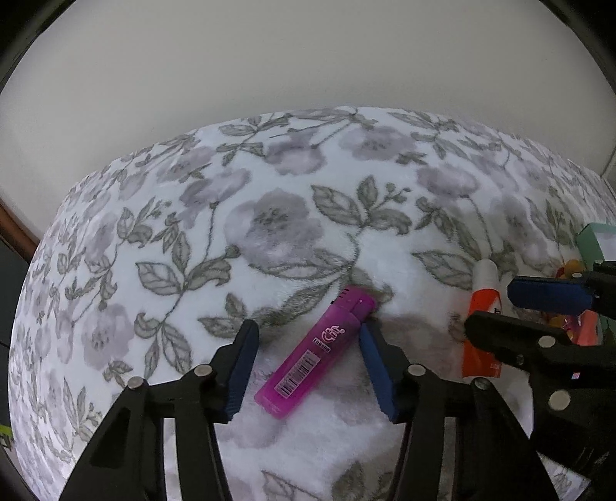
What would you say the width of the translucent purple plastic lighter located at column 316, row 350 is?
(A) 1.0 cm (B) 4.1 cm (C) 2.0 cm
C
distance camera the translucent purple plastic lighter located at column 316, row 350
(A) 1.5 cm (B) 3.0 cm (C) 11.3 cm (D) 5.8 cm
C
